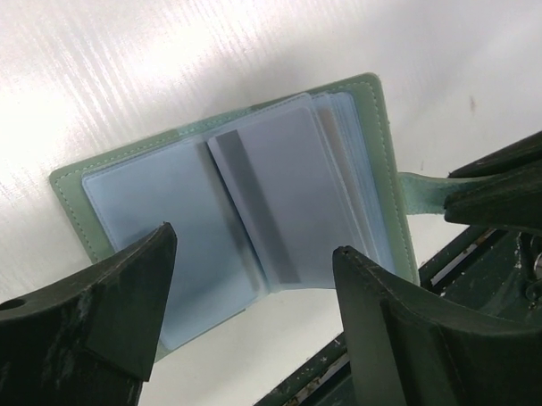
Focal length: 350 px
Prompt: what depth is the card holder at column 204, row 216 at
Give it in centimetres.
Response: 17.1

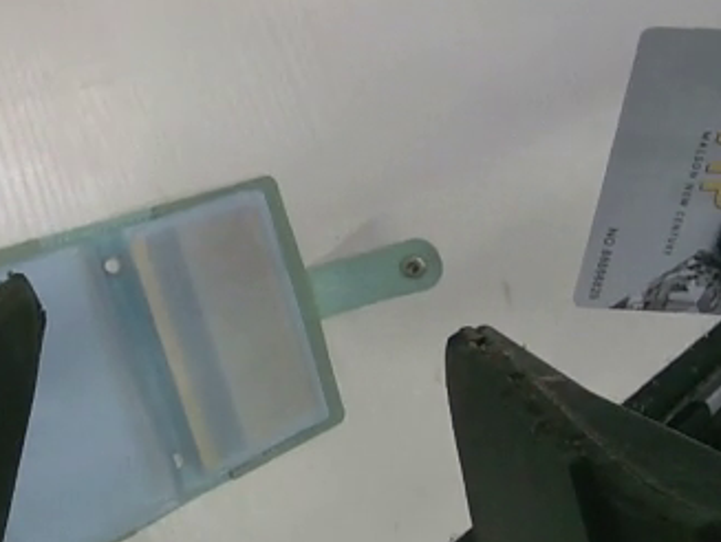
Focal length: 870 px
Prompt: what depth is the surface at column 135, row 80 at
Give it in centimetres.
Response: 31.1

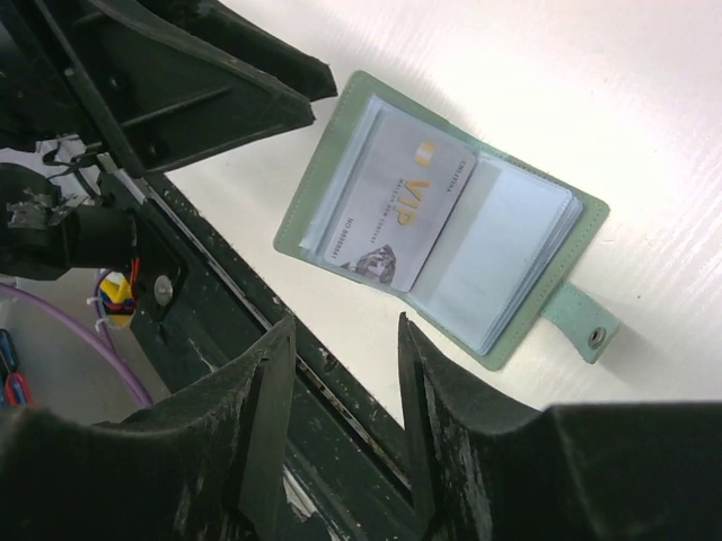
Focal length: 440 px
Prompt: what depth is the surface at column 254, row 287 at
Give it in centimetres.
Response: 35.9

